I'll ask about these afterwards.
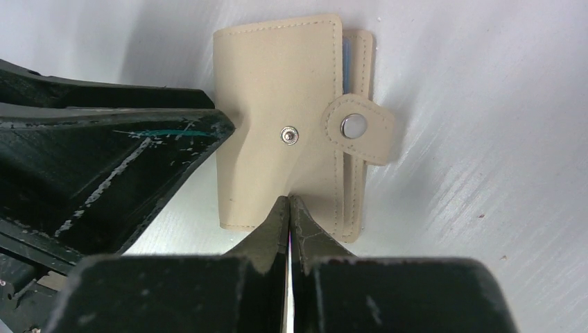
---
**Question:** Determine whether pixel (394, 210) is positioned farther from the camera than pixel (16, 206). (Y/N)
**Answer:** Y

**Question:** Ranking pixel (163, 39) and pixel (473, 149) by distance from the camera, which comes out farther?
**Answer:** Pixel (163, 39)

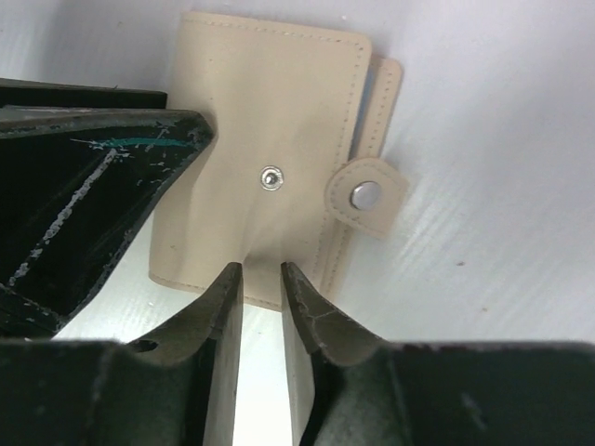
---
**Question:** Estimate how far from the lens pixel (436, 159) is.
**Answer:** 14.8 centimetres

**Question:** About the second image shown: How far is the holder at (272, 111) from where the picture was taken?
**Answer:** 14.3 centimetres

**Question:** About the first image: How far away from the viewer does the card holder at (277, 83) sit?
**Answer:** 13.8 centimetres

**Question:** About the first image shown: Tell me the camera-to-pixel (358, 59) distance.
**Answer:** 13.3 centimetres

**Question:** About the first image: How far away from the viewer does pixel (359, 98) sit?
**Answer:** 13.2 centimetres

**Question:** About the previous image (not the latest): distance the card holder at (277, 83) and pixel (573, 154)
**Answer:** 12.3 centimetres

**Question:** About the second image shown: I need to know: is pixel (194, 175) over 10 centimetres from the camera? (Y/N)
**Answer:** Y

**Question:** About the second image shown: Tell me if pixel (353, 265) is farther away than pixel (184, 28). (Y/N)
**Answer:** Y

